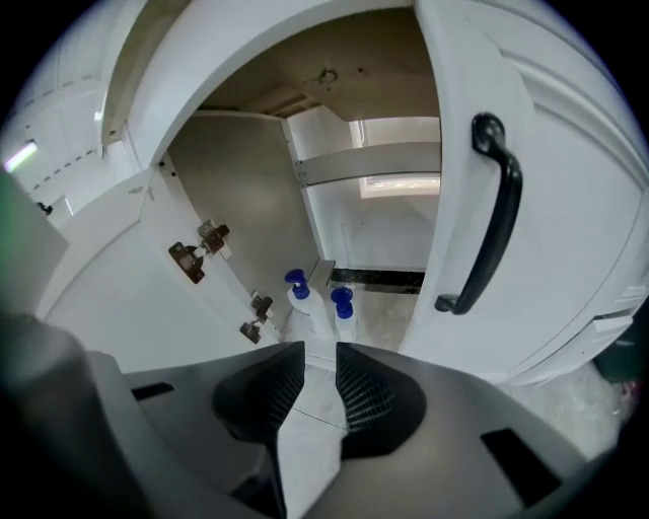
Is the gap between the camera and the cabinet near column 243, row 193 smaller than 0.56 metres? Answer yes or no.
yes

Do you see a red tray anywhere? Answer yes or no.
no

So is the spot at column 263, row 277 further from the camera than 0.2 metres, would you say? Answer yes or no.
yes

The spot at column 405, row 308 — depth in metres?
0.360 metres

